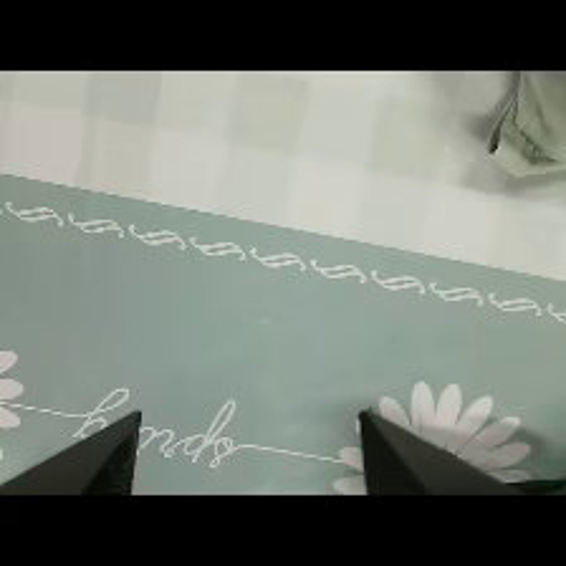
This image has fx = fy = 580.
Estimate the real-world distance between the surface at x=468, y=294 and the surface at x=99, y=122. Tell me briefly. Just about 9.4 in.
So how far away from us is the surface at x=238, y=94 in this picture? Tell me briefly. About 12.9 in from the camera.
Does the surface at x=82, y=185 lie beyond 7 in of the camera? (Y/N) Y
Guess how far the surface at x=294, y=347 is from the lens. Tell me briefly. It's 13.9 in away.
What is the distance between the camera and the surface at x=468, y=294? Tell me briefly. The camera is 13.7 in from the surface at x=468, y=294.
